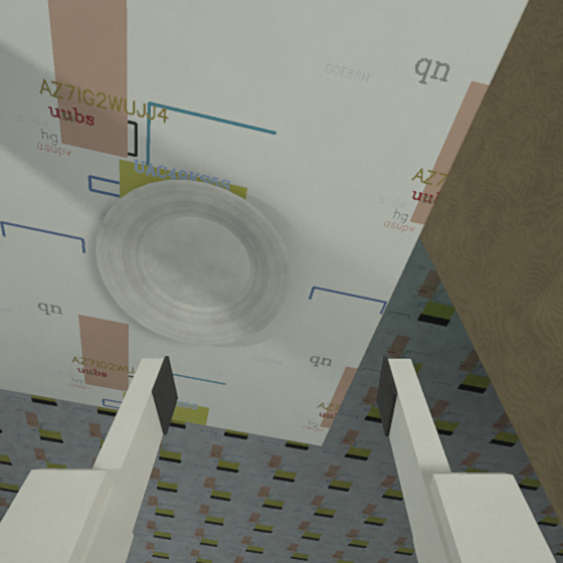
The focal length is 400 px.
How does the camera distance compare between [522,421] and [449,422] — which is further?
[449,422]

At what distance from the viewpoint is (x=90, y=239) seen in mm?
369

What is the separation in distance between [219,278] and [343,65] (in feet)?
0.676

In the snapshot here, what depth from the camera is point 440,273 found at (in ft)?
3.280

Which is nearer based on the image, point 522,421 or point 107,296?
point 107,296

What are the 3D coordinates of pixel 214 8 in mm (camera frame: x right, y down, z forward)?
(-44, -180, 264)

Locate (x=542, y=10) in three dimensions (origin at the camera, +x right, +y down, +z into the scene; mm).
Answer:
(521, -541, 801)

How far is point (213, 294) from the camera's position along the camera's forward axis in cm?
39.1

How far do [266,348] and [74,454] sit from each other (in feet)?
6.652

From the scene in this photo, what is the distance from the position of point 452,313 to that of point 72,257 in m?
1.280

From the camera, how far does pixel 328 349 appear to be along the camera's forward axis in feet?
1.411

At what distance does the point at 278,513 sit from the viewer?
2.219 meters

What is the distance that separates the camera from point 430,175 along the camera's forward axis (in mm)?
319

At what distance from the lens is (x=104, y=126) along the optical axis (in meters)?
0.311

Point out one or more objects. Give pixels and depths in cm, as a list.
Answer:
- plate (193,262): 37.2 cm

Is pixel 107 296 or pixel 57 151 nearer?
pixel 57 151

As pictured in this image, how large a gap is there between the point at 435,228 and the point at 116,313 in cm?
90.5

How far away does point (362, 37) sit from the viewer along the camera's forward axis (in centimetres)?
26.9
